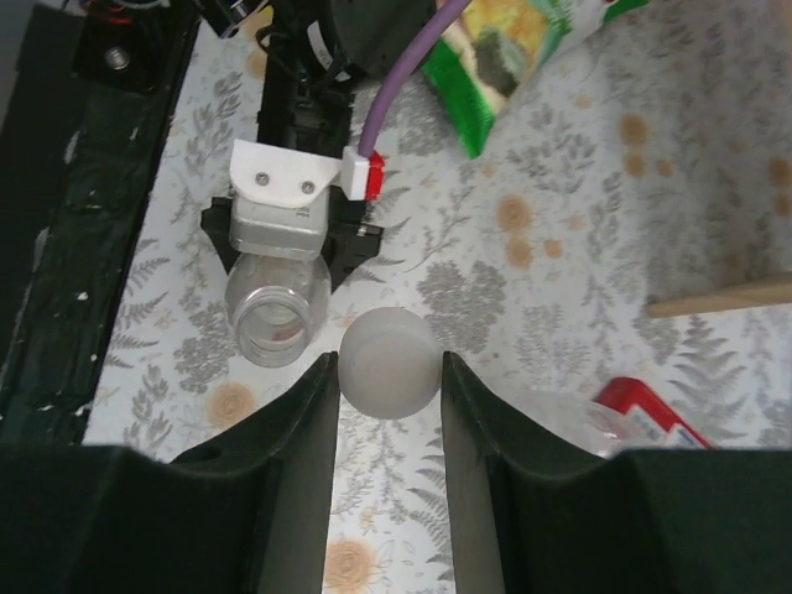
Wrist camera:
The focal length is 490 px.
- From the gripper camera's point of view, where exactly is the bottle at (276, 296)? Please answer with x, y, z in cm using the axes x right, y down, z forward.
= (-4.7, -0.2, 19.0)
